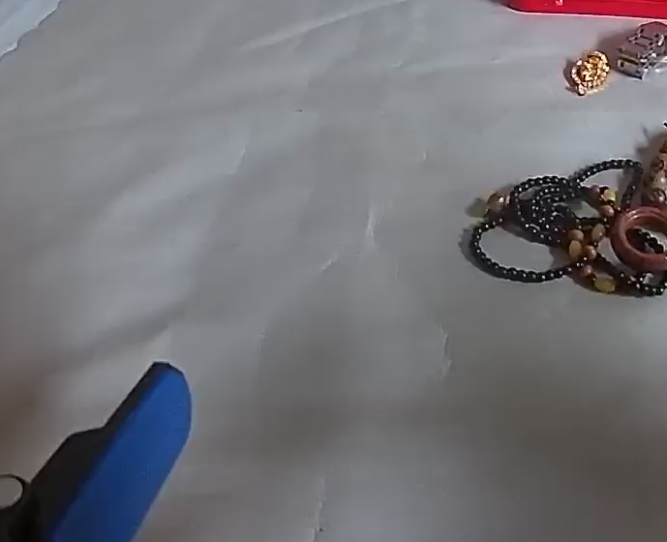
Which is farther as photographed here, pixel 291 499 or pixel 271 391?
pixel 271 391

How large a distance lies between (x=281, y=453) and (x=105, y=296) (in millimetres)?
111

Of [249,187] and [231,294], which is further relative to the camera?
[249,187]

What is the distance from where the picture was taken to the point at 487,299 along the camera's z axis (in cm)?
21.2

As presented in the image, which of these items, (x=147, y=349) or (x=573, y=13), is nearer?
(x=147, y=349)

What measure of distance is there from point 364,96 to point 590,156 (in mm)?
121

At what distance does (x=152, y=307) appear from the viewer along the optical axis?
24.0cm

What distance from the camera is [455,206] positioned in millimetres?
243

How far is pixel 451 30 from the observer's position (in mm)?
331

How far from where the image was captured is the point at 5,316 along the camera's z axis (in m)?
0.253

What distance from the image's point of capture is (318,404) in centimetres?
20.0

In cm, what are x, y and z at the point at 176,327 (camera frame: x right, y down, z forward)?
(-6.3, 2.3, 23.1)

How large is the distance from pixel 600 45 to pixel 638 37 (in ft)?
0.077

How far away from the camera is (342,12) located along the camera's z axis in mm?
369

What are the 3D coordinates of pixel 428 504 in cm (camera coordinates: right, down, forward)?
(2.7, 7.2, 17.1)

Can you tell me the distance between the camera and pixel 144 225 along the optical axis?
27.2 cm
